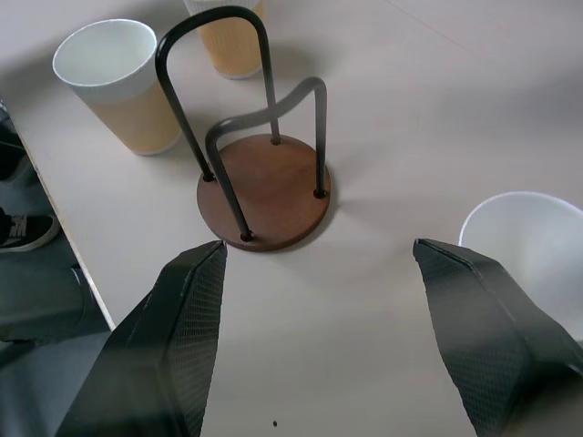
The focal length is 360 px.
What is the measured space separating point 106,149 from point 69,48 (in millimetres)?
88

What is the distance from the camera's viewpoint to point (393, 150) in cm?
29.6

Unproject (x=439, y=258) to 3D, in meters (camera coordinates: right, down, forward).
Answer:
(0.037, 0.010, 0.088)

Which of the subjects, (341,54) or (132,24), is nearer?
(132,24)

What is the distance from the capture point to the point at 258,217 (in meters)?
0.271

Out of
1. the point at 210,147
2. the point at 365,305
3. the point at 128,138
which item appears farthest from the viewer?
the point at 128,138

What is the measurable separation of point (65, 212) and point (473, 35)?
1.358ft

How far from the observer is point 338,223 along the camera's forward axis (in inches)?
10.70

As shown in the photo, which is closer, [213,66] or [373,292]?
[373,292]

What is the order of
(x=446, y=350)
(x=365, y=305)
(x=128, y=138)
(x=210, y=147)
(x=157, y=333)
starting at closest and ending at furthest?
(x=157, y=333), (x=446, y=350), (x=210, y=147), (x=365, y=305), (x=128, y=138)

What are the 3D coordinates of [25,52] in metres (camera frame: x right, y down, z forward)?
(-0.287, -0.183, 0.392)

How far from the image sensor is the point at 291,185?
28.1cm

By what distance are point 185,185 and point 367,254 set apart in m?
0.159

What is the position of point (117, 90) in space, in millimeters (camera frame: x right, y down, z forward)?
(-117, -89, 248)

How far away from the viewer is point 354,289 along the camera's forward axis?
0.248m

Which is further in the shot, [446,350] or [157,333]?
[446,350]

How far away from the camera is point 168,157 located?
31.7 centimetres

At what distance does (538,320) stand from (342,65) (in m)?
0.334

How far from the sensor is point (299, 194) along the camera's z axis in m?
0.277

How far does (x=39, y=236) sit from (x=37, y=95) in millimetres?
822

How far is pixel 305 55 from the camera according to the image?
36.2 centimetres

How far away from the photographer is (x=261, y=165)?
0.957 feet

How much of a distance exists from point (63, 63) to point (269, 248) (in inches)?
7.88
